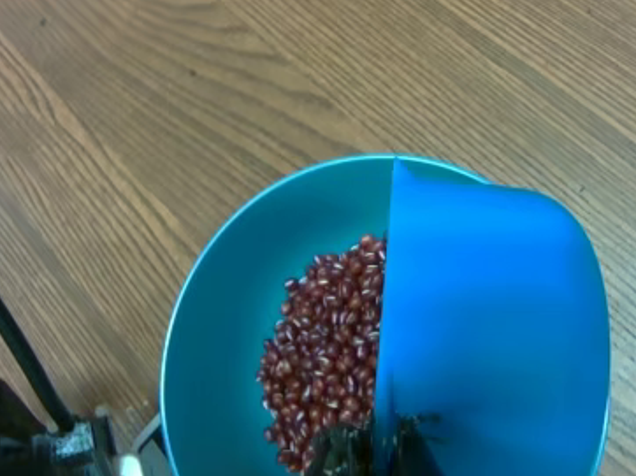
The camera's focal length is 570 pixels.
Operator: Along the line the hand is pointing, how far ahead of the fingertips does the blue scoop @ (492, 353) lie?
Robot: The blue scoop @ (492, 353) is 0.4 inches ahead.
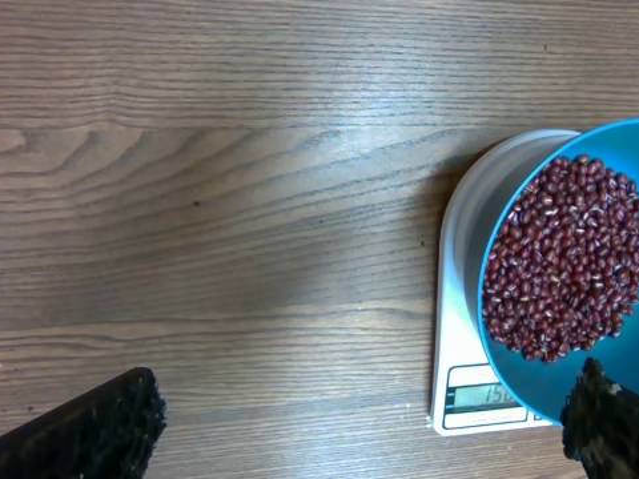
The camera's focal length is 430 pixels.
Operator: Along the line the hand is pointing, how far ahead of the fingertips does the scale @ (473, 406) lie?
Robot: The scale @ (473, 406) is 6.4 inches ahead.
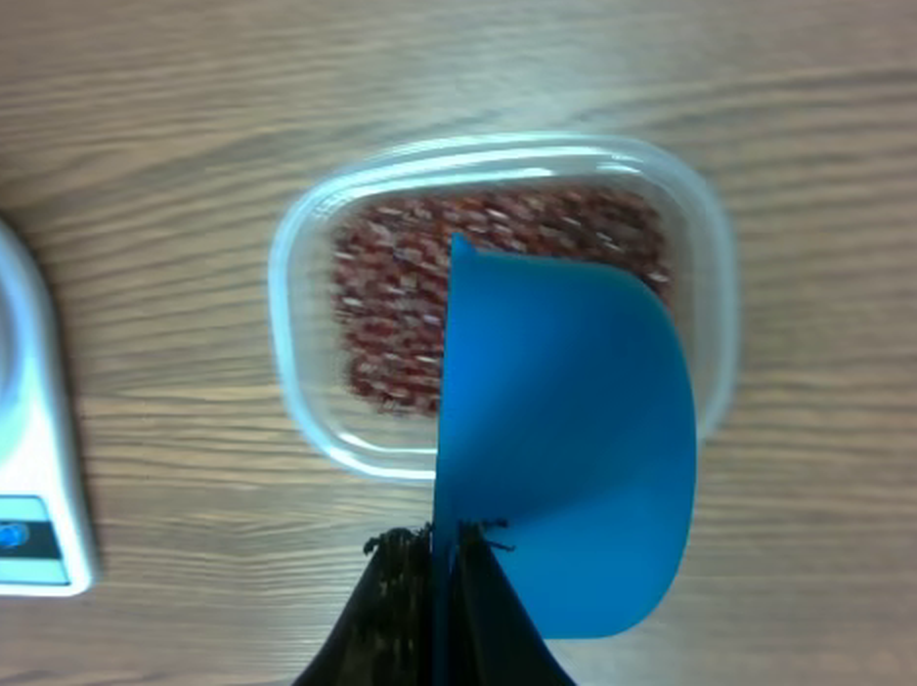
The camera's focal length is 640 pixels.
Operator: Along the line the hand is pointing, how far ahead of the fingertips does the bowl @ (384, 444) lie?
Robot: The bowl @ (384, 444) is 5.7 inches ahead.
